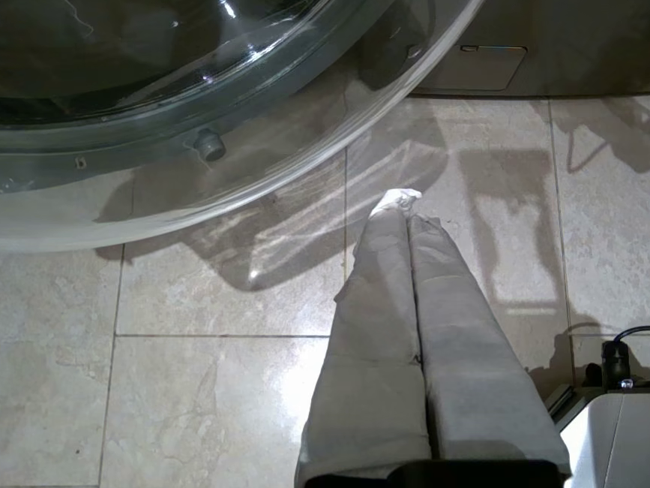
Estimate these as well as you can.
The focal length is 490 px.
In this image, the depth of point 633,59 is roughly 674mm.
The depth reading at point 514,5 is 563mm.
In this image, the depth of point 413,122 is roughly 795mm.
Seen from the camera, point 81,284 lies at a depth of 764mm.
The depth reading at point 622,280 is 716mm.
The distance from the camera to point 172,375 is 724mm.
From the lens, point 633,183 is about 753mm away.
